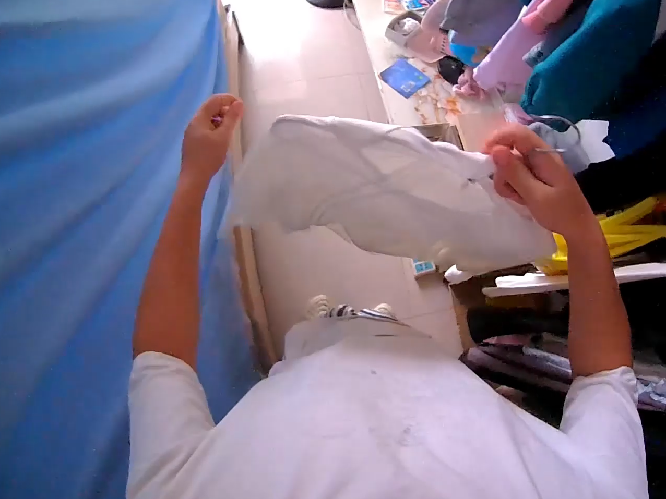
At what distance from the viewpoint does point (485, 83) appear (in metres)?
0.56

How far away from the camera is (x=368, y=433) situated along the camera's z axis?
205mm

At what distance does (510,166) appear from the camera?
23.2 centimetres

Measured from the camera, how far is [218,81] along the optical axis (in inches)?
31.99

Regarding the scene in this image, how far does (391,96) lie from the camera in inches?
40.45

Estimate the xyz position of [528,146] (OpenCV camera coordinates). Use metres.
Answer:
(0.156, -0.084, 0.216)

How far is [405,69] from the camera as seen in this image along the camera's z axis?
3.337 feet

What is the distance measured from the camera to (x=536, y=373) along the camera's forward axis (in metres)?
0.64

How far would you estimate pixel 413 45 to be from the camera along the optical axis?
3.294ft

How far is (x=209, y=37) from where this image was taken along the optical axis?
0.76 m

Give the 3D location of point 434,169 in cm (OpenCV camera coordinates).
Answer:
(9.4, -7.5, 28.5)
